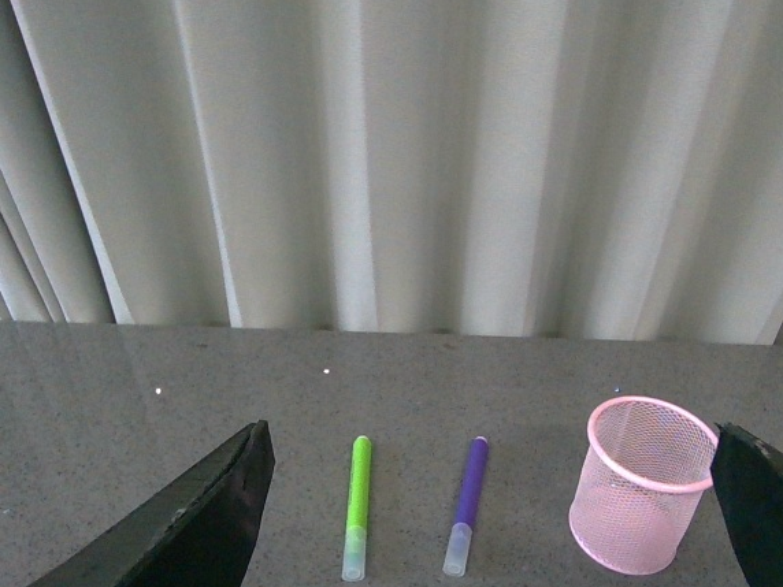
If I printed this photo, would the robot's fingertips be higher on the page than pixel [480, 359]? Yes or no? No.
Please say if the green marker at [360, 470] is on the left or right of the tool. That's left.
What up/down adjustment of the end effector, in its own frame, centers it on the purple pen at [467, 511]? Move 10 in down.
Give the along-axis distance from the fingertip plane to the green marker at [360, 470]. 10 in from the fingertips.
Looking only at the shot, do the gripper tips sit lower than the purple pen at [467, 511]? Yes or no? No.
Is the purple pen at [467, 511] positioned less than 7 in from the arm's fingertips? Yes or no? No.
